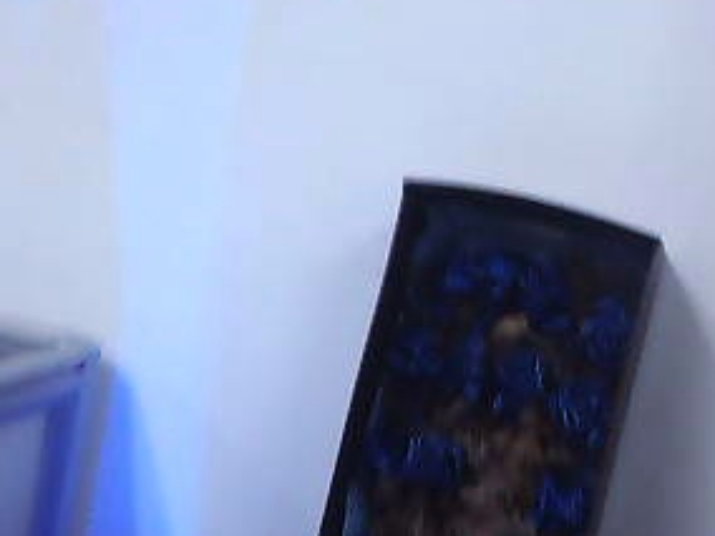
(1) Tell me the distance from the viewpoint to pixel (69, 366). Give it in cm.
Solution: That's 104.2 cm.
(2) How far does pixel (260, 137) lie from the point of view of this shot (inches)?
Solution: The camera is 41.9 in from pixel (260, 137).
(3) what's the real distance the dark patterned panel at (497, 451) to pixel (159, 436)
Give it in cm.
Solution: That's roughly 35.7 cm.
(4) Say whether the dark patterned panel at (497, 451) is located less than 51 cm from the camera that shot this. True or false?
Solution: false
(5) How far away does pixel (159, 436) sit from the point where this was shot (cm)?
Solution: It's roughly 111.7 cm from the lens.
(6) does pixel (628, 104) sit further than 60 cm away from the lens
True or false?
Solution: true
